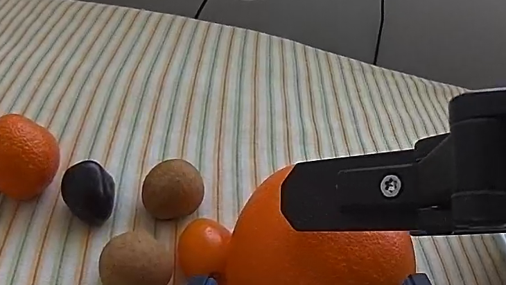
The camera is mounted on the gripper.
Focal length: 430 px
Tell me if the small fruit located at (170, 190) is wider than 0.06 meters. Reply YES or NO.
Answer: NO
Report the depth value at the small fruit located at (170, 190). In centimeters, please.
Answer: 16.7
